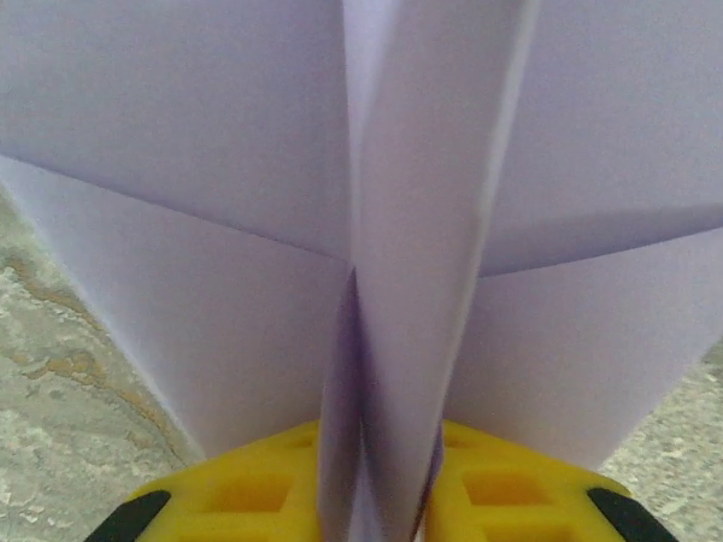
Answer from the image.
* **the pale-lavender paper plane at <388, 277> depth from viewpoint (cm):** 8.5
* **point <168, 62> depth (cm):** 7.7
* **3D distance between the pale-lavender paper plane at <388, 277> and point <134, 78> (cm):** 5.4
